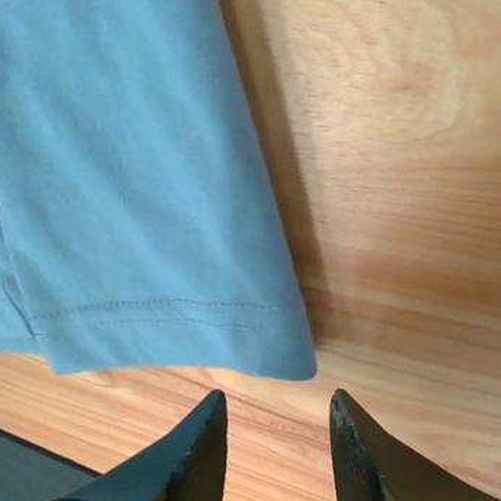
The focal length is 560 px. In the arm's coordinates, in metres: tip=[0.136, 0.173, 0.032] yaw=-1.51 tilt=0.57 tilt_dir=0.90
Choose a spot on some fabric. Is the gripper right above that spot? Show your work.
Fabric: at (52, 189)
Spot straight below the gripper: (297, 382)
Error right in the picture ≈ -0.084 m
Error up in the picture ≈ 0.045 m
Picture right, in the arm's axes = (cos(yaw), sin(yaw)) = (cos(-1.51), sin(-1.51)) = (0.061, -0.998)
Picture up, in the arm's axes = (-sin(yaw), cos(yaw)) = (0.998, 0.061)
Move = error right × picture right + error up × picture up = -0.084 × (0.061, -0.998) + 0.045 × (0.998, 0.061) = (0.040, 0.087) m
Target = tip + move = (0.136, 0.173) + (0.040, 0.087) = (0.176, 0.260) m
Length of the move = √(0.040² + 0.087²) = 0.096 m
Lined up (within 0.02 m)? 0.096 ≥ 0.02, so no
